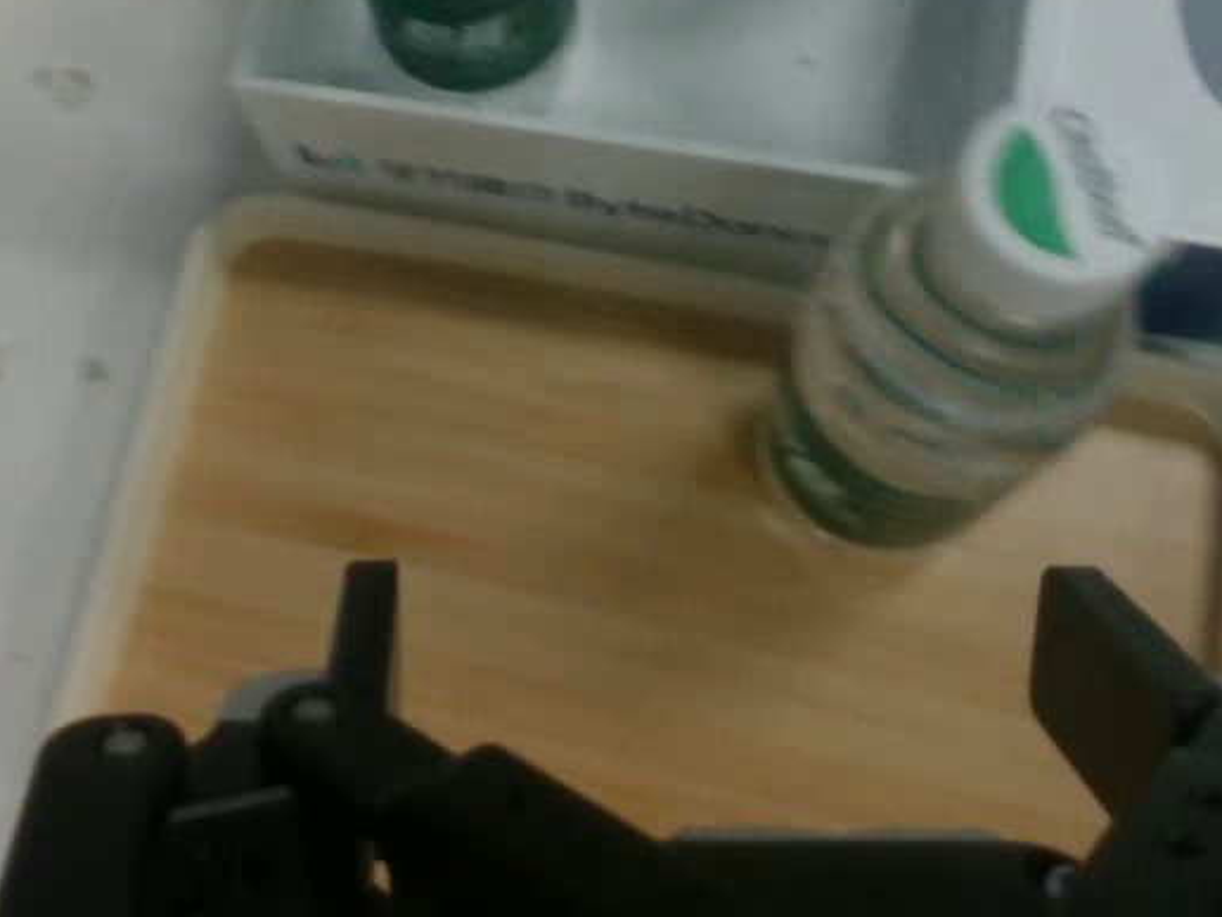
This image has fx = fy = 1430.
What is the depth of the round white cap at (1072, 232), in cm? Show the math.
Physical span ≈ 3.4 cm
Endpoints: (958, 168), (1144, 272)
Span in the image = √((1144 - 958)² + (272 - 168)²) = 213 px
Distance = focal length × physical span / span in the image = 1430 × 3.4 / 213 = 22.8 cm
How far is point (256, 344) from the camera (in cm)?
43.1
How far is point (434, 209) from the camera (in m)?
0.422
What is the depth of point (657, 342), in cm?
41.6
